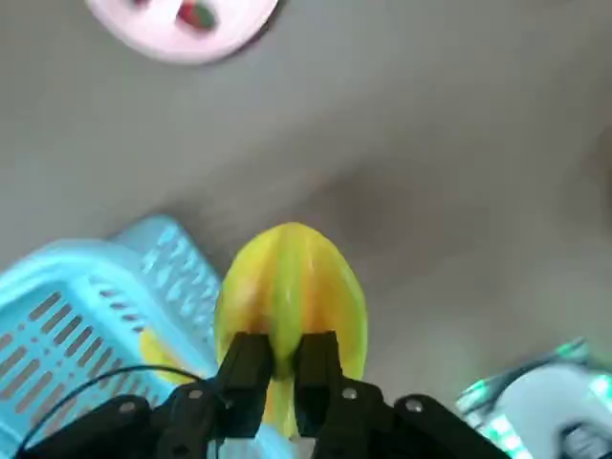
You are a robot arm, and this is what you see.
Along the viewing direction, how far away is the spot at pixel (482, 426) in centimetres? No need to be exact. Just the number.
58

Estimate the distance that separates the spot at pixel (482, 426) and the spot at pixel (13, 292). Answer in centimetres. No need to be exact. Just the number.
64

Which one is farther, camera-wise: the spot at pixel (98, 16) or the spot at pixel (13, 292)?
spot at pixel (98, 16)

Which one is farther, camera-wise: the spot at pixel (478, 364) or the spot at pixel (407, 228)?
spot at pixel (478, 364)

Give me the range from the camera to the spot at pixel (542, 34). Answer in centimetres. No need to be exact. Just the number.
37

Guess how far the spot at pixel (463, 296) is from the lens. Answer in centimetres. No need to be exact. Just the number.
49

